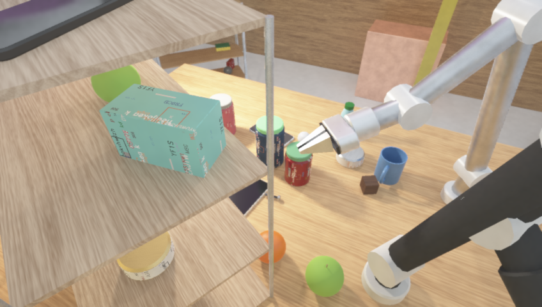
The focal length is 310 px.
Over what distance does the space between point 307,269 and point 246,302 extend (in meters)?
0.145

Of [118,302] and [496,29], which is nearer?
[118,302]

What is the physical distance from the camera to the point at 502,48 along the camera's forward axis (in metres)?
0.513

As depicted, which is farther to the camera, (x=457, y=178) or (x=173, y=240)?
(x=457, y=178)

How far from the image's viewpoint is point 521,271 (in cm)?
37.6

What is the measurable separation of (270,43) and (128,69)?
30.3cm

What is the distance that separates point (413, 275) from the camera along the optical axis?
27.41 inches

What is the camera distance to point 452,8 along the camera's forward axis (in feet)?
6.589

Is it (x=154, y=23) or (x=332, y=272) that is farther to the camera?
(x=332, y=272)

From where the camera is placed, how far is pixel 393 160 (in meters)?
0.918

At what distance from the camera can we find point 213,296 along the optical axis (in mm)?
658

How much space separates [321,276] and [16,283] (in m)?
0.494

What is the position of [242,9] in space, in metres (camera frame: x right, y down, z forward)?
(-0.026, -0.132, 0.282)

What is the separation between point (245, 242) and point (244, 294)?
193 mm

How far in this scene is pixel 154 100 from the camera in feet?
1.256

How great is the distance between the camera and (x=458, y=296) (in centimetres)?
66.3

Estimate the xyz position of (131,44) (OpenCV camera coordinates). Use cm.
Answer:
(-10.3, -8.1, 22.8)
